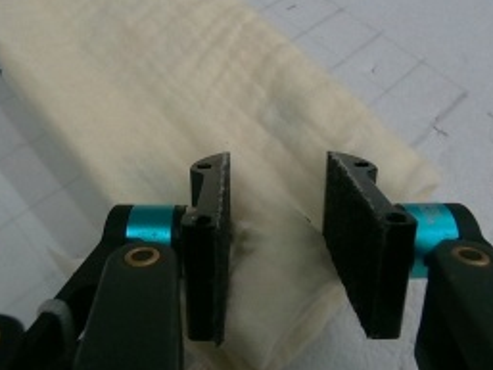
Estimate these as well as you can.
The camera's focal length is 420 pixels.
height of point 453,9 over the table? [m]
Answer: It's 0.000 m up.
